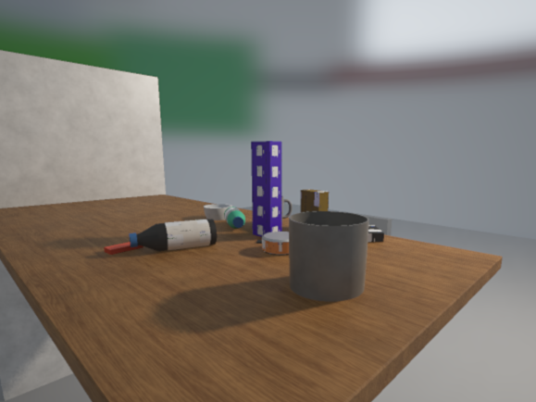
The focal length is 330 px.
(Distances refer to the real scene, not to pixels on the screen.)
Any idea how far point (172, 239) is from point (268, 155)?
29.9 cm

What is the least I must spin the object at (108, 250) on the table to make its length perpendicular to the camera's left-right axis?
42°

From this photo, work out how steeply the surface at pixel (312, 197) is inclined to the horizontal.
90°

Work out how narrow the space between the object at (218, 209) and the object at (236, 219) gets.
4.9 cm

